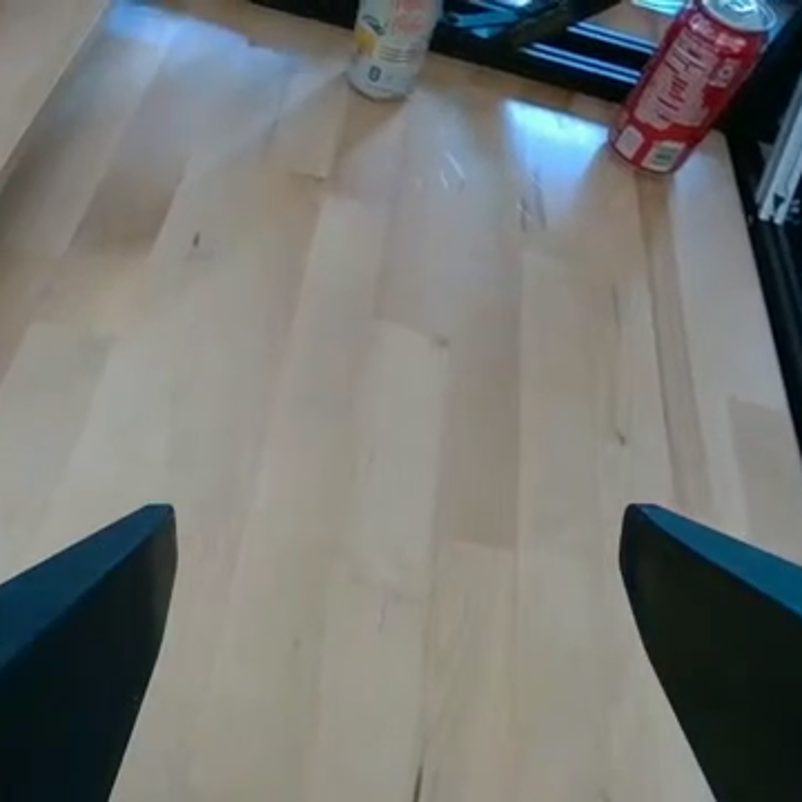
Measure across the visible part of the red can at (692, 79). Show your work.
Physical size ≈ 6.3 cm
Edges: (655, 55), (729, 104)
Size in the image = √((729 − 655)² + (104 − 55)²) = 89 px
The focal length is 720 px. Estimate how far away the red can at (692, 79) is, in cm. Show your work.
Distance = focal length × physical size ÷ size in the image = 720 × 6.3 ÷ 89 = 51.0 cm
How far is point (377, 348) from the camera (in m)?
0.43
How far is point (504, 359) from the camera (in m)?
0.44
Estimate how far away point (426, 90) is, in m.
0.57
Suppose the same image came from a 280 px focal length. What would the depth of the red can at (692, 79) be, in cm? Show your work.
Distance = focal length × physical size ÷ size in the image = 280 × 6.3 ÷ 89 = 19.8 cm
